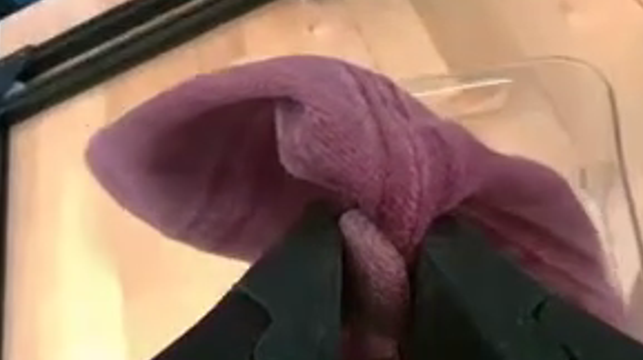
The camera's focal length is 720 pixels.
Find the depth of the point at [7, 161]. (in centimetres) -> 64.3
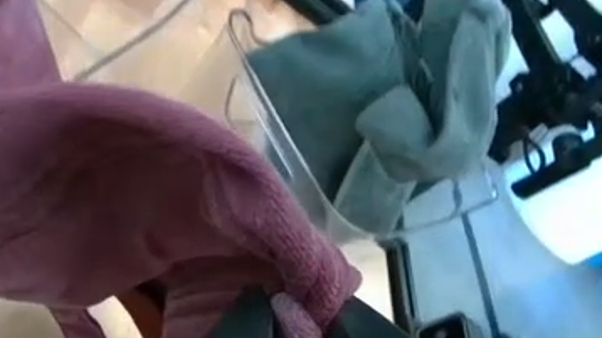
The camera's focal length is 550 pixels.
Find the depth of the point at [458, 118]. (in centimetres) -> 30.1
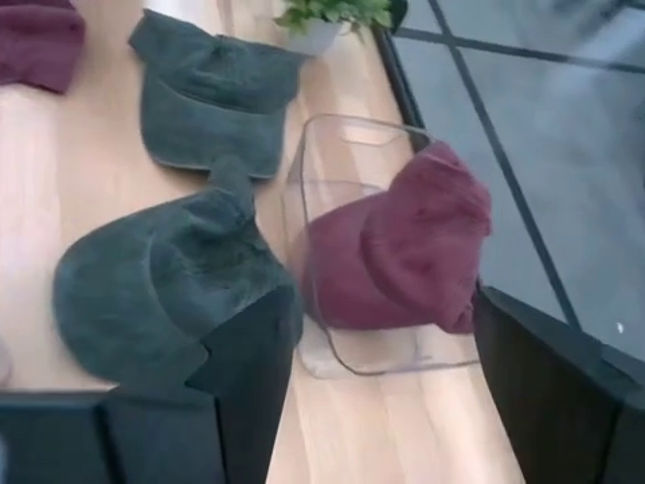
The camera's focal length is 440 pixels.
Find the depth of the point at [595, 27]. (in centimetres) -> 310.5
